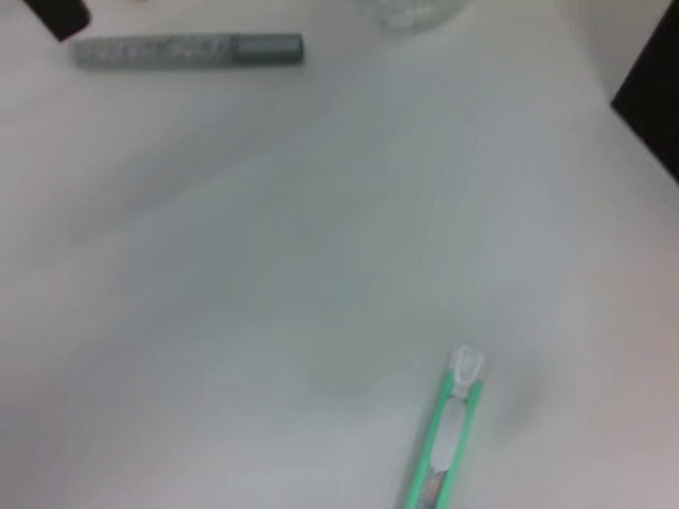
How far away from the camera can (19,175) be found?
0.31 metres

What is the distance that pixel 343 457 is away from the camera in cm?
26.2

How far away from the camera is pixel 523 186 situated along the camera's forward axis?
0.29 metres

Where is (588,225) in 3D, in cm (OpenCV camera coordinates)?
(10.4, -1.3, 28.0)

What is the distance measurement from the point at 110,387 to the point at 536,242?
0.635ft

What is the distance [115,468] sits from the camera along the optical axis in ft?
0.88

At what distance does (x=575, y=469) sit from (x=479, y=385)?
0.05 meters

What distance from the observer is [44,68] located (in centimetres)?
32.6

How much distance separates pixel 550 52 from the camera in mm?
305

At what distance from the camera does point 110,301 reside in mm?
288

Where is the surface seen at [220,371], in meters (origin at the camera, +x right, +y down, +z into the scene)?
(-0.054, 0.050, 0.276)

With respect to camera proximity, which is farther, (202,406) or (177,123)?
(177,123)

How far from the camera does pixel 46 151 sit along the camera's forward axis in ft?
1.02

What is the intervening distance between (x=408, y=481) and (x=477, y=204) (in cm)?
12.2

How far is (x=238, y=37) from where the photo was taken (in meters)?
0.31

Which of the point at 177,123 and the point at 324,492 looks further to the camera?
the point at 177,123

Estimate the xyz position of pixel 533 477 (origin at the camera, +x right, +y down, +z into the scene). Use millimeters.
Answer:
(73, 87, 254)

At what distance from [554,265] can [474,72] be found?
3.91 inches

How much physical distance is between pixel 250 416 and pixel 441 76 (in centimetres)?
17.8

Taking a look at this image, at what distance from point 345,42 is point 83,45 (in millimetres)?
126

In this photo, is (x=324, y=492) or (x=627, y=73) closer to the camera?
(x=324, y=492)
